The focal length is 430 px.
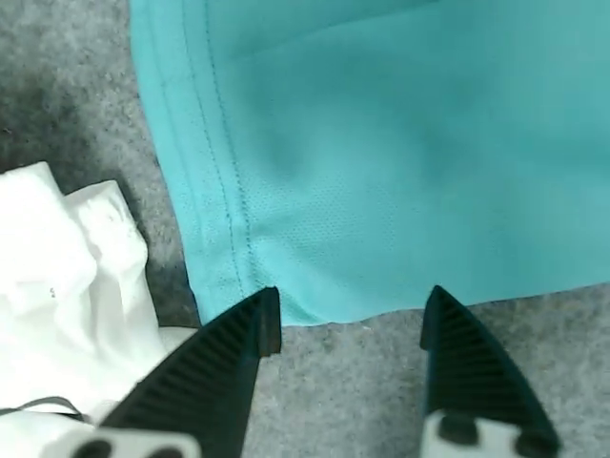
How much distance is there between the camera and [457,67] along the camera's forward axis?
0.15 meters

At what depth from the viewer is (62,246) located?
146mm

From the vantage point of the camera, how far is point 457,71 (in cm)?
14.7

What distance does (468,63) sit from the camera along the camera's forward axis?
14.6 centimetres

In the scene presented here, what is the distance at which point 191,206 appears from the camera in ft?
0.55

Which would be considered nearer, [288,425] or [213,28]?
[213,28]

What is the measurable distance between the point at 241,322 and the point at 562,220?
125 mm

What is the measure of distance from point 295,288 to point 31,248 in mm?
94

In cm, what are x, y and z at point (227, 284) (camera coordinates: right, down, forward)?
(-3.1, 2.3, 17.6)

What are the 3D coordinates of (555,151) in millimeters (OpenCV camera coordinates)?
(91, -28, 156)

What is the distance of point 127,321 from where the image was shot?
6.46 inches

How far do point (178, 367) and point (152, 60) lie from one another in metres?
0.10

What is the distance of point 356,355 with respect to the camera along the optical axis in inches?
7.88

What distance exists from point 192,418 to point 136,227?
3.86 inches

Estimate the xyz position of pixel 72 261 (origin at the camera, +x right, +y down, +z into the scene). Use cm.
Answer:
(-8.0, 1.1, 15.0)

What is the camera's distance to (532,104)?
0.499 feet

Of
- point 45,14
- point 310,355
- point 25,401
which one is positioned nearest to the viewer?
point 45,14

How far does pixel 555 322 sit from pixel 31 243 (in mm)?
212

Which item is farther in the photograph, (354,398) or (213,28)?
(354,398)

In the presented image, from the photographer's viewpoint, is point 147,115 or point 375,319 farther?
point 375,319

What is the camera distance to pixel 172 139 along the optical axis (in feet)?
0.51

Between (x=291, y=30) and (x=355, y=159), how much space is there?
0.05 m

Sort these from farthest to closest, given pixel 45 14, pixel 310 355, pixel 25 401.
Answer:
pixel 310 355 > pixel 25 401 > pixel 45 14
